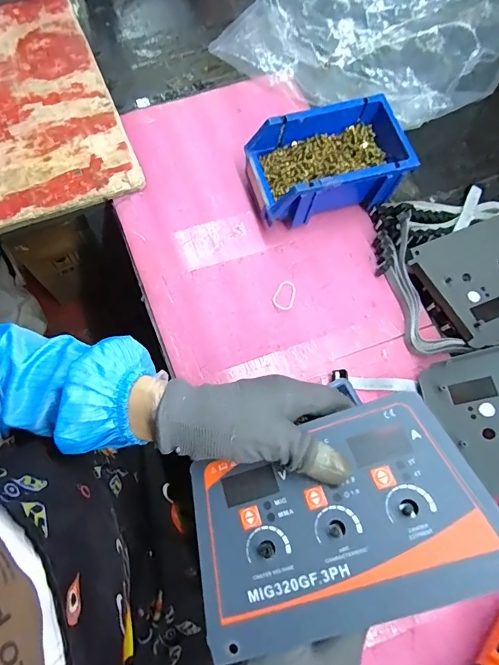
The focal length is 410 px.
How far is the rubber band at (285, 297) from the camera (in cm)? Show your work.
Edges: (284, 280), (284, 311)
True size ≈ 3.4 cm
Size in pixels = 311 − 280 = 31 px
Depth = focal length × true size ÷ size in pixels = 410 × 3.4 ÷ 31 = 45.0 cm
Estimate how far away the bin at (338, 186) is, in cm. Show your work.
Edges: (249, 182), (409, 140)
True size ≈ 18.7 cm
Size in pixels = √((409 − 249)² + (182 − 140)²) = 165 px
Depth = focal length × true size ÷ size in pixels = 410 × 18.7 ÷ 165 = 46.5 cm
